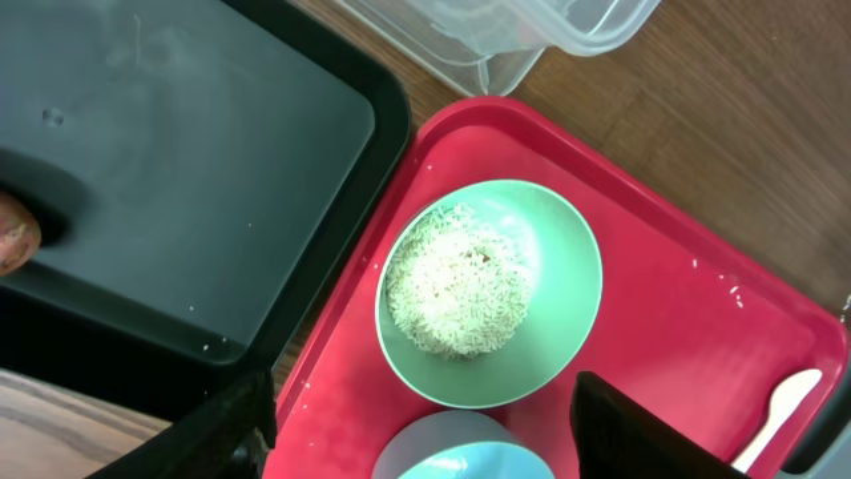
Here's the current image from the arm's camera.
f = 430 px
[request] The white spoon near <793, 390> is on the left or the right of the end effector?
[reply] right
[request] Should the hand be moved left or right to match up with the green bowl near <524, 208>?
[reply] right
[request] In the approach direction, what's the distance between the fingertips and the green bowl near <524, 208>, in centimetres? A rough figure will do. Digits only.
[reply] 14
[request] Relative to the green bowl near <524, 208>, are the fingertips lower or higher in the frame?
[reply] Lower
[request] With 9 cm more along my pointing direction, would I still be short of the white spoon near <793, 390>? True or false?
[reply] True
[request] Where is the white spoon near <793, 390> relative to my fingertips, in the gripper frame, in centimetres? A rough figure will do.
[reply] right 30, then down 19, then forward 19
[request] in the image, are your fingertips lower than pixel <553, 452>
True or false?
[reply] False
